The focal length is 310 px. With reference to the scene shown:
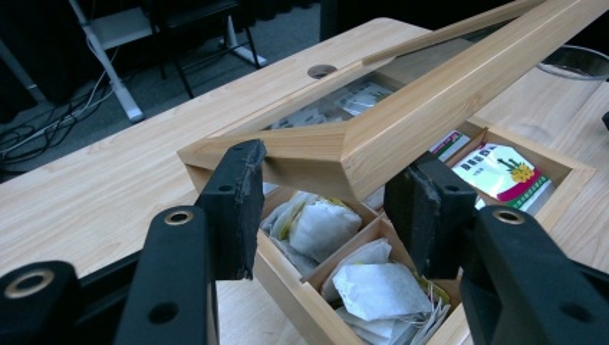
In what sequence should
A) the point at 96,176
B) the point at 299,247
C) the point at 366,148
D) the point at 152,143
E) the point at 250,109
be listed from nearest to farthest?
1. the point at 366,148
2. the point at 299,247
3. the point at 96,176
4. the point at 152,143
5. the point at 250,109

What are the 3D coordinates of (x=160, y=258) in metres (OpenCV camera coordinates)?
(-0.029, 0.017, 0.062)

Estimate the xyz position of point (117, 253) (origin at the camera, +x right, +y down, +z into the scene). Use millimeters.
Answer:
(-178, 77, 293)

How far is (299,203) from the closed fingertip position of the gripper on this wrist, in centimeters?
12.3

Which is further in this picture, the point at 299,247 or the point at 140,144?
the point at 140,144

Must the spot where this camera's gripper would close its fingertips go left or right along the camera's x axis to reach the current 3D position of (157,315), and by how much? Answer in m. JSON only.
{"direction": "left", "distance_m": 0.034}

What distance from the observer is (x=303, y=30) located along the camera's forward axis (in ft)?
7.626

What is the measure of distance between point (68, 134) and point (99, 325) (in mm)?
1950

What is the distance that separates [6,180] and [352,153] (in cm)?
183.9

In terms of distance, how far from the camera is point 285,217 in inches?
8.95

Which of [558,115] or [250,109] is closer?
[558,115]

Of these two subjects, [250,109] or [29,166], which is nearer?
[250,109]

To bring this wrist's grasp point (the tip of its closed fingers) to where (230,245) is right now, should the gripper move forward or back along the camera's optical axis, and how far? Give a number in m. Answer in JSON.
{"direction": "back", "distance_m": 0.029}

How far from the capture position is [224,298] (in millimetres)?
256

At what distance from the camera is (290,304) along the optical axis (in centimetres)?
20.2

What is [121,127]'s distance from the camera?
1.607 m

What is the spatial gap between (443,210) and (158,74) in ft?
7.348

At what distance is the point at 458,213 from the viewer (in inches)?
3.07

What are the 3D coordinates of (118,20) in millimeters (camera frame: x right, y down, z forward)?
(-986, -804, 1636)

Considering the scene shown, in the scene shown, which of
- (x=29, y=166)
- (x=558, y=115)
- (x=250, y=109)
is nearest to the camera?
(x=558, y=115)

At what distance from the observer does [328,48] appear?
22.58 inches

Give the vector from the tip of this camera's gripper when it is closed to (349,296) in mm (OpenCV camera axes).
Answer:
(17, 71, 72)

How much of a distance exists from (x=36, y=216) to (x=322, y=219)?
12.66 inches

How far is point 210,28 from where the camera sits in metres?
2.240

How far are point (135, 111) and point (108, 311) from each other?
1.821 m

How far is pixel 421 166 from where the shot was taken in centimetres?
9.4

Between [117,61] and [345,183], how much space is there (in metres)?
2.264
